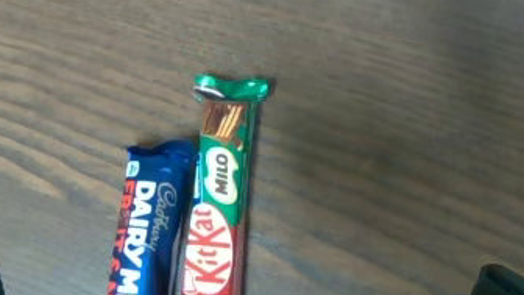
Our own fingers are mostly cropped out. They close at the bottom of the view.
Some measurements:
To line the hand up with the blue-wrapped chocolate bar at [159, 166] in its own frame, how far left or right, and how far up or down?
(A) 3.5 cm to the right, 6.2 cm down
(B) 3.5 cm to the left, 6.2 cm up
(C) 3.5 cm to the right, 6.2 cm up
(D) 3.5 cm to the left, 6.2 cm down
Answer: D
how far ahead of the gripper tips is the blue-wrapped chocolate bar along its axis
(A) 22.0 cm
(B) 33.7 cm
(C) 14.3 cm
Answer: C
